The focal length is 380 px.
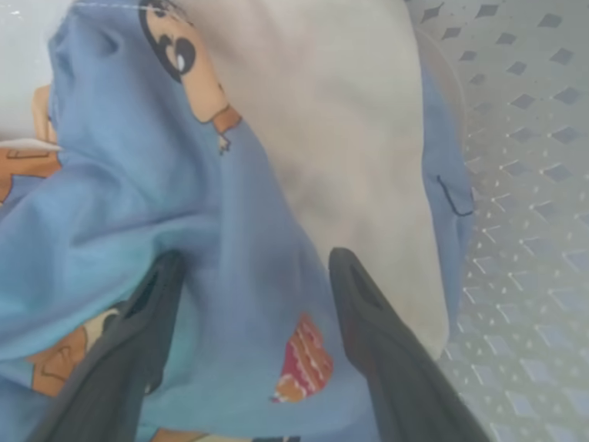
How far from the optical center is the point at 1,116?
0.125 m

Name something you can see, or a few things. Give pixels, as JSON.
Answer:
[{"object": "basket", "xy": [583, 155]}, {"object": "clothes", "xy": [145, 194]}]

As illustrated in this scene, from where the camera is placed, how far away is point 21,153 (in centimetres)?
12.8

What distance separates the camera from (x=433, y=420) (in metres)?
0.063

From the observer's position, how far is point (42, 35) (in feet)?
0.398

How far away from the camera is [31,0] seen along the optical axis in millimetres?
116

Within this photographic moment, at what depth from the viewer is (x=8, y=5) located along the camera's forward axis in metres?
0.115

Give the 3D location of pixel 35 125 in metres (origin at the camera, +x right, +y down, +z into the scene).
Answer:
(-0.095, -0.034, 0.129)

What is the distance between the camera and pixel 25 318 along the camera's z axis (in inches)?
4.37

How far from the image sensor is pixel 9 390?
0.119m
